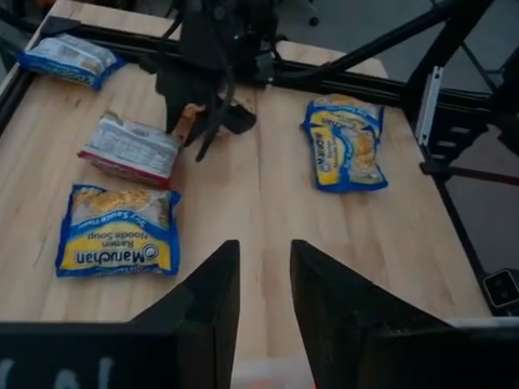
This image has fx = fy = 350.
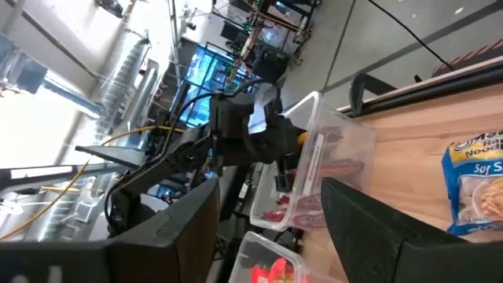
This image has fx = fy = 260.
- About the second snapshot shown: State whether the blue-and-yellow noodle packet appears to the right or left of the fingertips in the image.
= right
